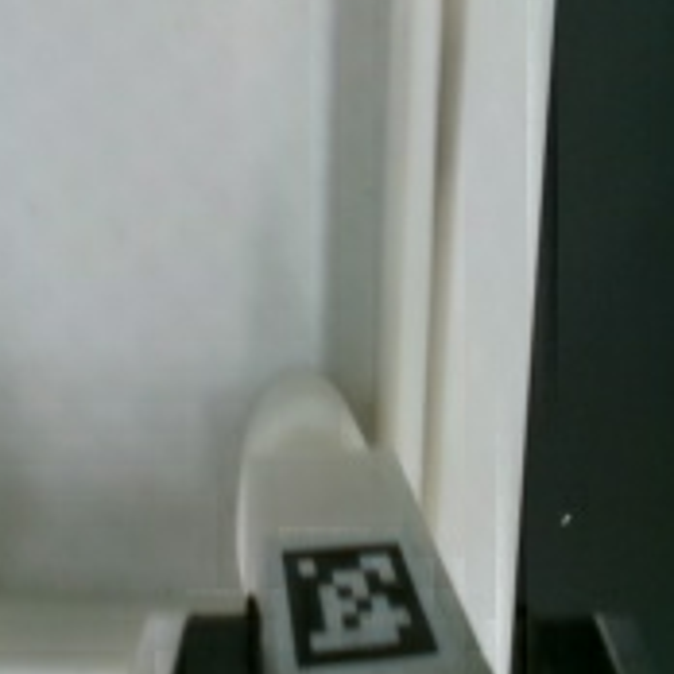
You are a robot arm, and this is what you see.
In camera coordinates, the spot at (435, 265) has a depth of 0.139 metres.
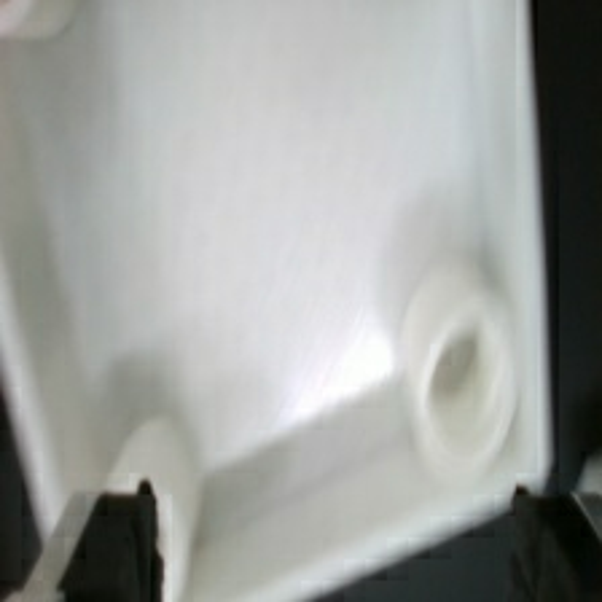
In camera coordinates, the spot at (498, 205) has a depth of 0.161 metres.
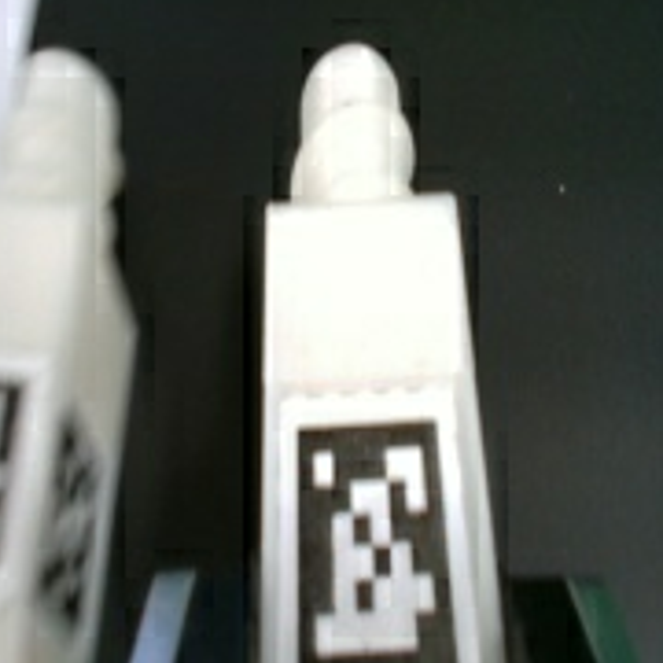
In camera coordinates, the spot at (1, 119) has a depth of 0.152 metres.
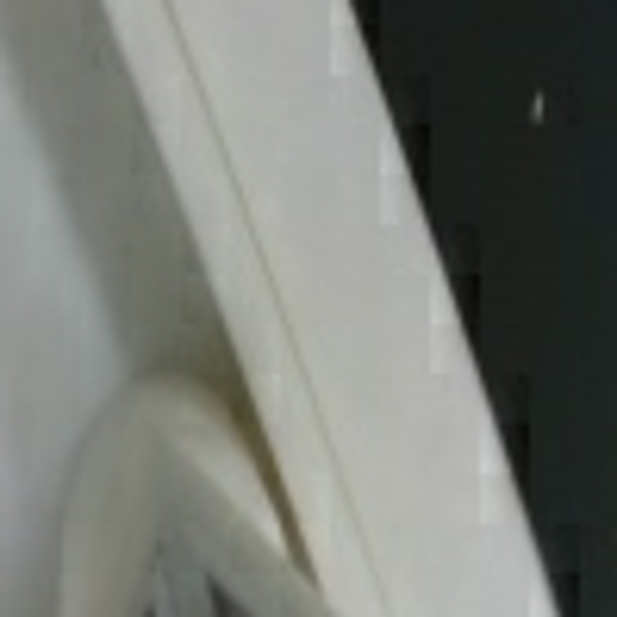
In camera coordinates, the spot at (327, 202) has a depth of 0.135 metres.
